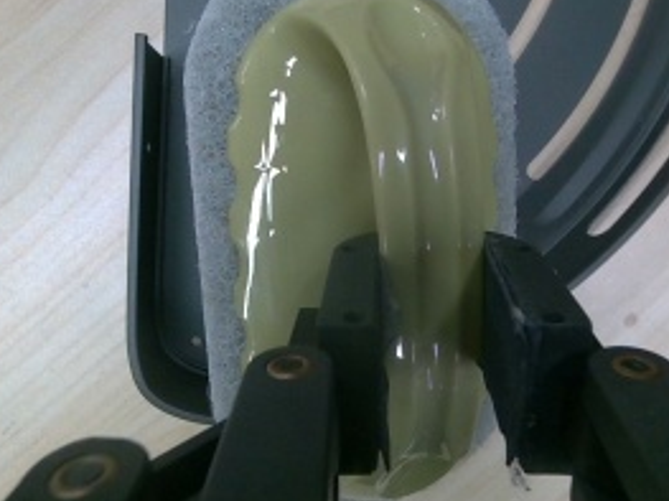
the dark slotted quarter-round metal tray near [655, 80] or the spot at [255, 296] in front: the spot at [255, 296]
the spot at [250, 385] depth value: 6.8 cm
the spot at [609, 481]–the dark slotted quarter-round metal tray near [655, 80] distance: 21.1 cm
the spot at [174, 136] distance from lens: 20.8 cm
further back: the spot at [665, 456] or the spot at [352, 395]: the spot at [352, 395]
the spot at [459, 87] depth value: 10.0 cm
